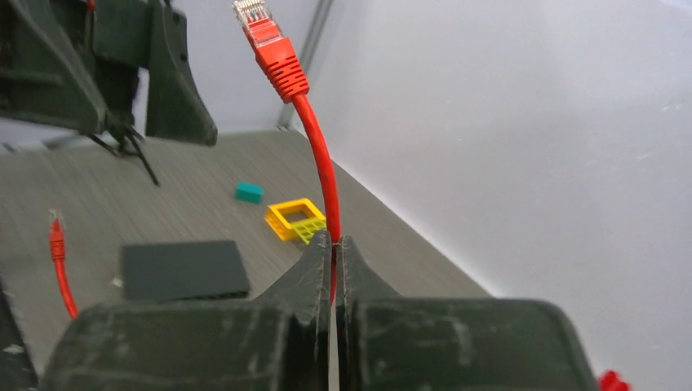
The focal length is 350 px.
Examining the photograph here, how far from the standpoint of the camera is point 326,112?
3.239 feet

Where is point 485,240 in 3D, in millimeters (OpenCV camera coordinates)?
(317, 90, 779)

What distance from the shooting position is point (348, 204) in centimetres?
82.9

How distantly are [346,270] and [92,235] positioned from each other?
0.535m

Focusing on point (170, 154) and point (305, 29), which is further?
point (305, 29)

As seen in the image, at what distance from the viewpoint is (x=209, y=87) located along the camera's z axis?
0.836 m

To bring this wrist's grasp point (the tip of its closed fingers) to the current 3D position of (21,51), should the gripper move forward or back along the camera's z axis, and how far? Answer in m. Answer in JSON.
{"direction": "forward", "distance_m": 0.037}

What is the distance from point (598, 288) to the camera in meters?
0.661

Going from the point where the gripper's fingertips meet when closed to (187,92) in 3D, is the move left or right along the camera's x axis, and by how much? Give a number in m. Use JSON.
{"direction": "left", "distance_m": 0.103}

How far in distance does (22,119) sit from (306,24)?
83.8cm

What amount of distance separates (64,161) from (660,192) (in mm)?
999

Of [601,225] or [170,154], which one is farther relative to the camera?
[170,154]

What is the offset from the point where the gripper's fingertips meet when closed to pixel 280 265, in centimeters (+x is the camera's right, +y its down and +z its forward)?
(-10.0, 9.2, 44.5)

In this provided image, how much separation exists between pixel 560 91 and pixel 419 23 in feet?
1.084

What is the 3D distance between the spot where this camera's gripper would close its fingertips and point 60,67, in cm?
16.7

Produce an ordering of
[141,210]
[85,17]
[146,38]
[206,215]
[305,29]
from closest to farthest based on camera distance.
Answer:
[85,17] → [146,38] → [141,210] → [206,215] → [305,29]

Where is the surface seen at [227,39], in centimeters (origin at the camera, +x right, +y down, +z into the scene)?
(-25.8, -36.2, 79.1)

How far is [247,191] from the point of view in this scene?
2.230 feet

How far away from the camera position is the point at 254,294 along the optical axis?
1.728ft

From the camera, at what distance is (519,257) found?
0.740 meters

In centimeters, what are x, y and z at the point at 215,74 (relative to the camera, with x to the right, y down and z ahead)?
(-29.8, -29.5, 82.5)

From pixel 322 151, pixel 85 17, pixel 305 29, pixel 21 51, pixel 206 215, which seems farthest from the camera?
pixel 305 29

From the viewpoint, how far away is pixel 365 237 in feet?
2.464

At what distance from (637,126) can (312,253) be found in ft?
2.307

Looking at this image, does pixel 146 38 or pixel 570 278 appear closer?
pixel 146 38

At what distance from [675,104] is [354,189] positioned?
0.615 metres

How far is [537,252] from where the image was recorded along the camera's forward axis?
715mm
